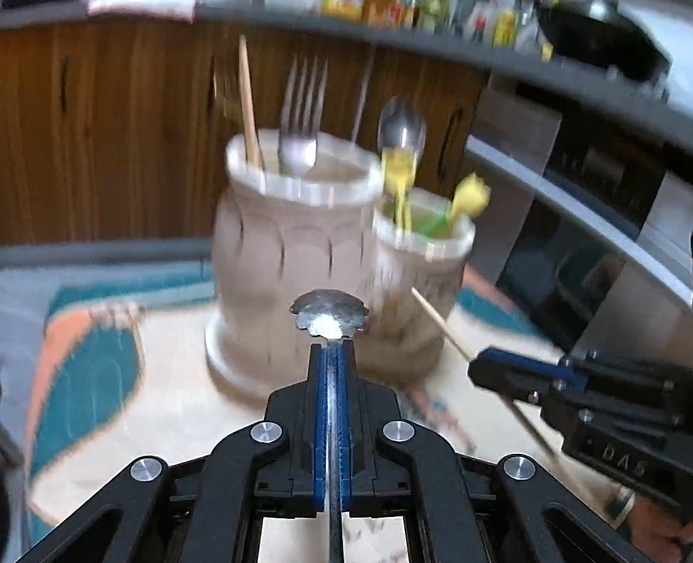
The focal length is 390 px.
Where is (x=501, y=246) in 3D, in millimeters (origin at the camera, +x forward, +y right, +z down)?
(640, 271, -59)

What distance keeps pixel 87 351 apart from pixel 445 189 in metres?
0.700

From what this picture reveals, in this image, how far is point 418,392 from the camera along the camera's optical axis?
28.3 cm

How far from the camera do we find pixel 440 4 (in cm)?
111.1

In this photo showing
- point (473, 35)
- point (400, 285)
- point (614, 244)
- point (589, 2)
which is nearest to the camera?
point (400, 285)

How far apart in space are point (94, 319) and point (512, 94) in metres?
0.740

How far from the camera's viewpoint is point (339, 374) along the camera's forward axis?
105mm

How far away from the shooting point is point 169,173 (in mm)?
964

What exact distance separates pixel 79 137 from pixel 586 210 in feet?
3.645

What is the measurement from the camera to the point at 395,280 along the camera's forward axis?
0.232 metres

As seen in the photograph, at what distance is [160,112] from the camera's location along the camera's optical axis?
854 millimetres

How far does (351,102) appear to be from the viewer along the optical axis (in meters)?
1.048

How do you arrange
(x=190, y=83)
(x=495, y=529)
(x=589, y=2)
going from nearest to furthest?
(x=495, y=529) < (x=589, y=2) < (x=190, y=83)

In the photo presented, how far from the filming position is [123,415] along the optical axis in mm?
203

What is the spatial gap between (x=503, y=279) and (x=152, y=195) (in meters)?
0.918

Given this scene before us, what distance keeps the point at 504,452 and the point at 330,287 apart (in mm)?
178

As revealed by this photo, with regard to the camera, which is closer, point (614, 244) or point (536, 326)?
point (614, 244)

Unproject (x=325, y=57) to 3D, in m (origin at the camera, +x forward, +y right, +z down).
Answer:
(0.934, -0.053, -0.607)

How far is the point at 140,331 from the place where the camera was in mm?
259

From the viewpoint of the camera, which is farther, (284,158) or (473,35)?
(473,35)

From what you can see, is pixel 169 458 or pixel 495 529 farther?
pixel 169 458

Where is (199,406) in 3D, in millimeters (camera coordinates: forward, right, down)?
(229, -94, 81)

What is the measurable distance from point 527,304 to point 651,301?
25.1cm
